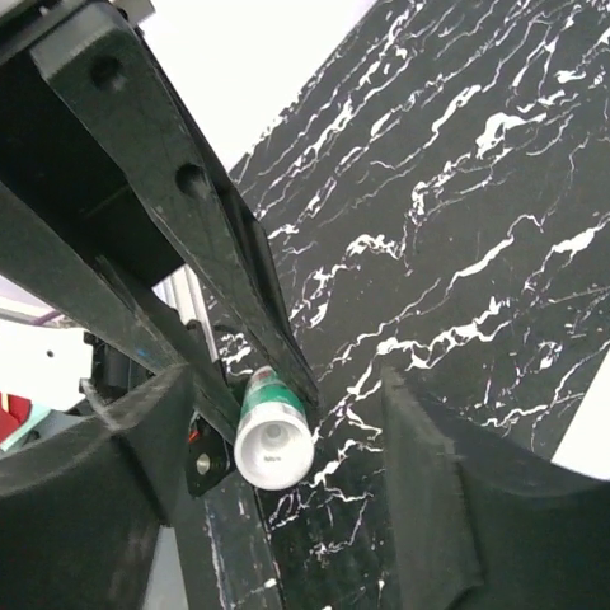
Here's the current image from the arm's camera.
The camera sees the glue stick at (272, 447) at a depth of 14.5 cm.
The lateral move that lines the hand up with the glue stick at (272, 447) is 0.3 cm to the left.
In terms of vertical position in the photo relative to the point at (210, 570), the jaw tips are further up.
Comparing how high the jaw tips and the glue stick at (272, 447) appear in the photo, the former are higher.
